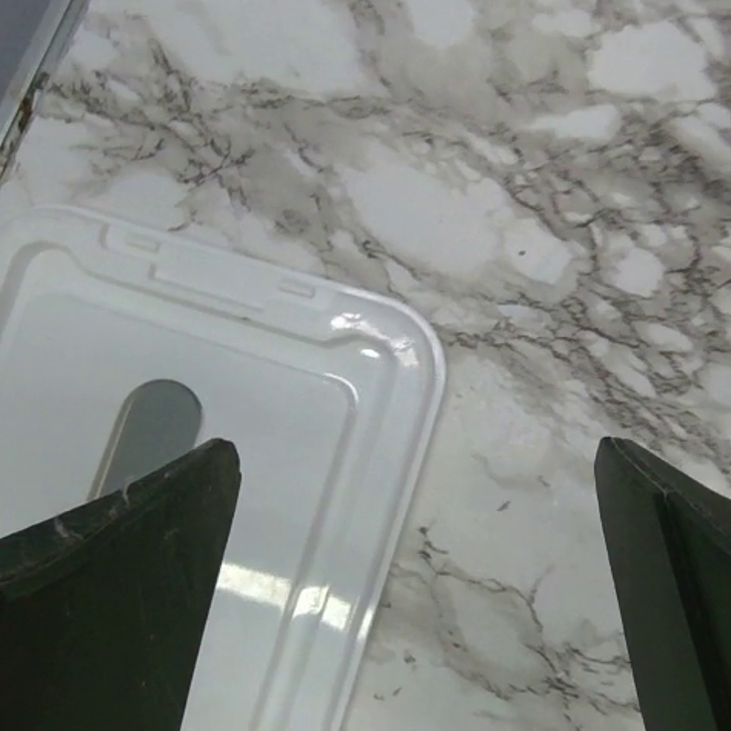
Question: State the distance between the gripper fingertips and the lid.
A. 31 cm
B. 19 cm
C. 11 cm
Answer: B

